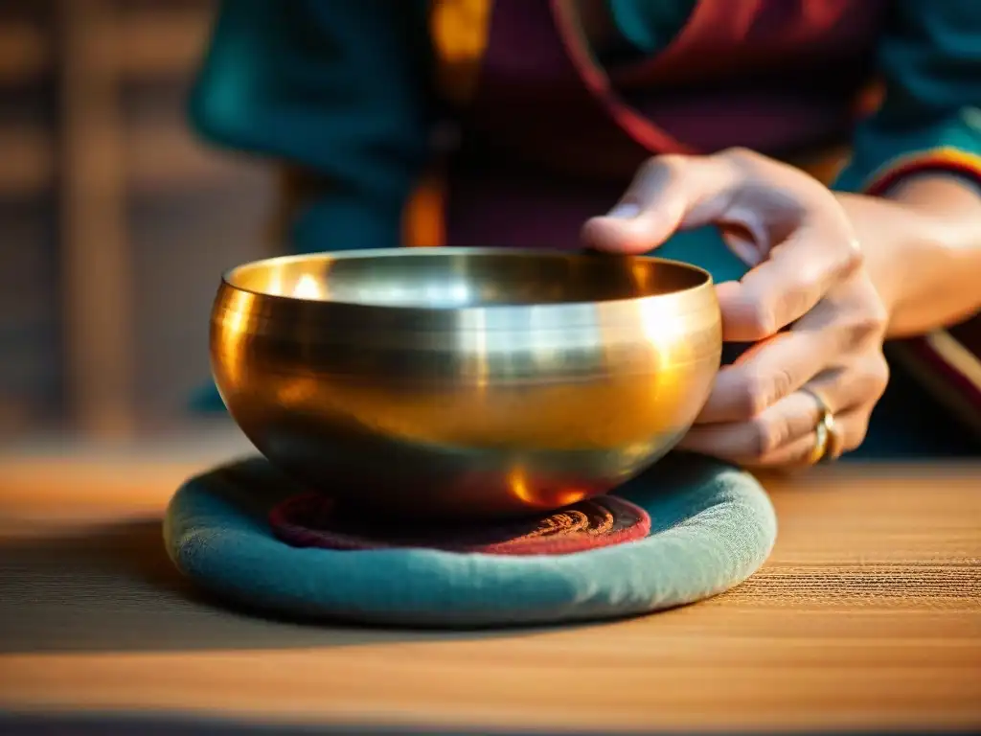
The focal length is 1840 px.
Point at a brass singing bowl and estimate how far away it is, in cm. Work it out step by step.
Position in the image: (466, 374)
Opposite edges: (215, 374), (718, 370)
Apparent span = √((718 − 215)² + (374 − 370)²) = 503 px
Physical span ≈ 13.9 cm
Distance = focal length × physical span / apparent span = 1840 × 13.9 / 503 = 50.8 cm
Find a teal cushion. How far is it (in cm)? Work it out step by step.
Position in the image: (474, 586)
Opposite edges: (174, 563), (768, 553)
Apparent span = √((768 − 174)² + (563 − 553)²) = 594 px
Physical span ≈ 16.3 cm
Distance = focal length × physical span / apparent span = 1840 × 16.3 / 594 = 50.5 cm
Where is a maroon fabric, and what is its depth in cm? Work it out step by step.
Position in the image: (457, 537)
Opposite edges: (272, 525), (649, 531)
Apparent span = √((649 − 272)² + (531 − 525)²) = 377 px
Physical span ≈ 11.0 cm
Distance = focal length × physical span / apparent span = 1840 × 11.0 / 377 = 53.7 cm
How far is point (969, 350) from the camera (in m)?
0.746
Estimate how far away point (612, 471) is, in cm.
52.4
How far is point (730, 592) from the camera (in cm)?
53.0
